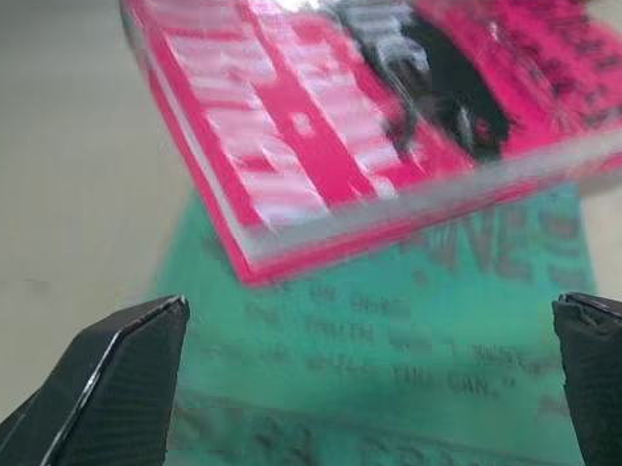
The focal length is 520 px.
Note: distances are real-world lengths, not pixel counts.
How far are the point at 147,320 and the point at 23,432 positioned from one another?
29 millimetres

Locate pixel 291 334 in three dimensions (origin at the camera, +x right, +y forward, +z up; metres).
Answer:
(-0.007, 0.185, -0.036)

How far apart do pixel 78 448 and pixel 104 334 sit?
0.059ft

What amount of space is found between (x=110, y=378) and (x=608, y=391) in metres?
0.074

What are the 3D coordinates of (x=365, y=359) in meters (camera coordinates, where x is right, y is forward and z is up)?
(0.019, 0.182, -0.045)

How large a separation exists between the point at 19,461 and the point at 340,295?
0.142 meters

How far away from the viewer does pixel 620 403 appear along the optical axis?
7.5cm

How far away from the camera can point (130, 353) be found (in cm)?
7.5

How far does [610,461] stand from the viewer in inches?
3.04

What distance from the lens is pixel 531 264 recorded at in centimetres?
19.8

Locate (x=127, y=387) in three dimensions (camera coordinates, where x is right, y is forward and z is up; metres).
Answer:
(-0.026, 0.073, -0.022)

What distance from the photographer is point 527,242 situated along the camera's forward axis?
203mm

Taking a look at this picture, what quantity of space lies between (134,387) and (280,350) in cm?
11.0

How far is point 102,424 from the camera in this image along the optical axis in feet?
0.215

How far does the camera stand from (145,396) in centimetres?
7.9

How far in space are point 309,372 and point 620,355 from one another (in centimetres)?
11.7

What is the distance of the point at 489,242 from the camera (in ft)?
0.663

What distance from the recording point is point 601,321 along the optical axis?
0.083 m
